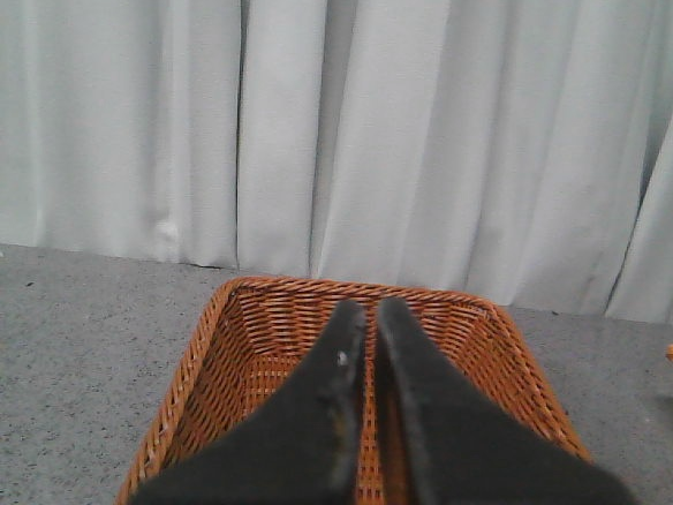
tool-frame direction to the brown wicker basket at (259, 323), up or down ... down
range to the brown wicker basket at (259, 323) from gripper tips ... 381 millimetres
